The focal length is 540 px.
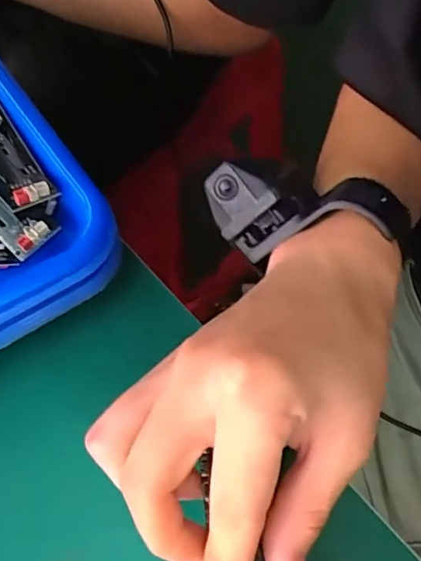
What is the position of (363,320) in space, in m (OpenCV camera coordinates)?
(0.056, 0.015, 0.195)

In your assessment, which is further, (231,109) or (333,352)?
(231,109)

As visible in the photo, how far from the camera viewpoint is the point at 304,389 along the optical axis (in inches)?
6.61

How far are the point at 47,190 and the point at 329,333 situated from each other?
140 mm

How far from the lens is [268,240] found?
25.6 cm

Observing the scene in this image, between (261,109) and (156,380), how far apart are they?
64.3 cm

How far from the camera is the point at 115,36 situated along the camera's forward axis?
16.83 inches

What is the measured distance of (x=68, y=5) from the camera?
40.7 cm

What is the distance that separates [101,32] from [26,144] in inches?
7.91

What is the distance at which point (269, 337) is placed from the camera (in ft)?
0.571

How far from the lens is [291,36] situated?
1.349 feet

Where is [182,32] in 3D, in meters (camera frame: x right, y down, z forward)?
(-0.019, -0.174, 0.409)

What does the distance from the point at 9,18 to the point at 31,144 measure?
0.206 m

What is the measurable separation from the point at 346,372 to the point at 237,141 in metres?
0.673

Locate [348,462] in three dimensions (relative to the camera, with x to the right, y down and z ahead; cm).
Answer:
(4.9, 6.5, 18.6)

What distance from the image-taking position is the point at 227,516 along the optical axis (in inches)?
6.49

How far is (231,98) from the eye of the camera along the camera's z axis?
0.637m

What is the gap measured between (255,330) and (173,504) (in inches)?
2.57

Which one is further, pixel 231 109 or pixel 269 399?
pixel 231 109

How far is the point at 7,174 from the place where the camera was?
253 millimetres
